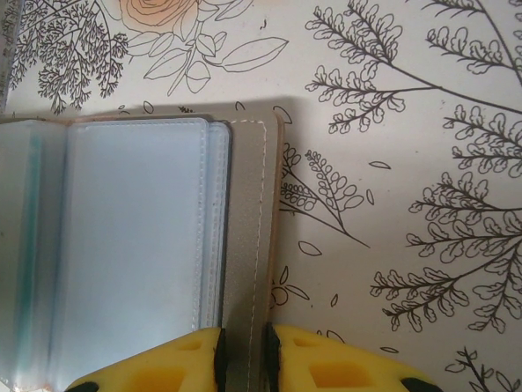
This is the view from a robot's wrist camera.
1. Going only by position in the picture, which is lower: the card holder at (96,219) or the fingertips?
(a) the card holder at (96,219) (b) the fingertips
b
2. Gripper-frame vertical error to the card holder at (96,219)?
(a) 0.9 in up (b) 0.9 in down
a
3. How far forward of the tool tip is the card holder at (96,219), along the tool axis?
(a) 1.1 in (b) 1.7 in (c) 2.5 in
a
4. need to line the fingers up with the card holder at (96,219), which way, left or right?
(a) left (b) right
a
